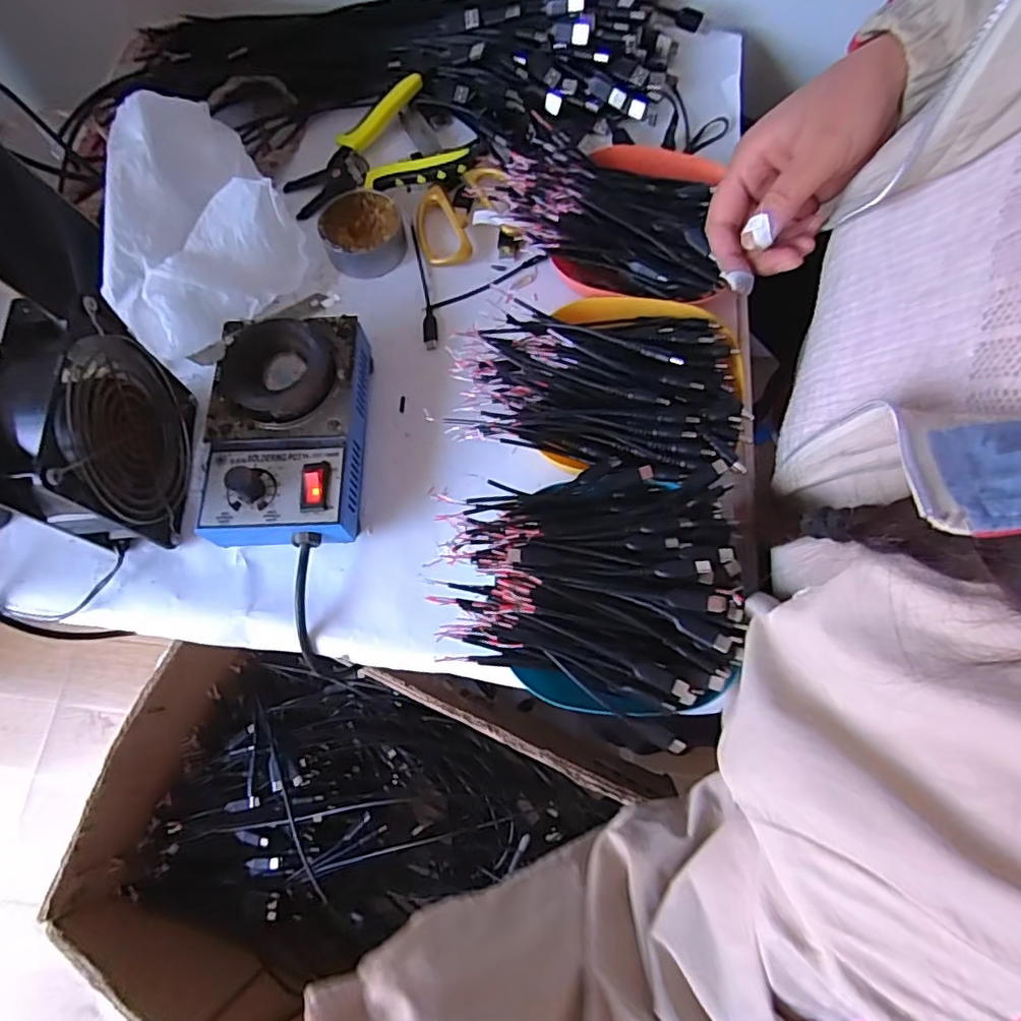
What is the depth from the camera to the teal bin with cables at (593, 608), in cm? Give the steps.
Edges: (436, 598), (746, 598)
Actual span across the view ~ 18.4 cm
Span in the image = 746 - 436 = 310 px
Focal length ~ 590 px
Depth = focal length * actual span / span in the image = 590 * 18.4 / 310 = 35.0 cm
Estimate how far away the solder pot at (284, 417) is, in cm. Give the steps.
Edges: (283, 318), (283, 544)
Actual span across the view ~ 15.0 cm
Span in the image = 544 - 318 = 226 px
Depth = focal length * actual span / span in the image = 590 * 15.0 / 226 = 39.2 cm
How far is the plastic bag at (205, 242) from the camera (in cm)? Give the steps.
Edges: (181, 99), (181, 362)
Actual span across the view ~ 19.1 cm
Span in the image = 362 - 99 = 263 px
Depth = focal length * actual span / span in the image = 590 * 19.1 / 263 = 42.8 cm
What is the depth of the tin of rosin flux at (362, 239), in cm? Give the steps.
Edges: (317, 230), (406, 231)
Actual span across the view ~ 7.0 cm
Span in the image = sqrt((406 - 317)**2 + (231 - 230)**2) = 89 px
Depth = focal length * actual span / span in the image = 590 * 7.0 / 89 = 46.4 cm
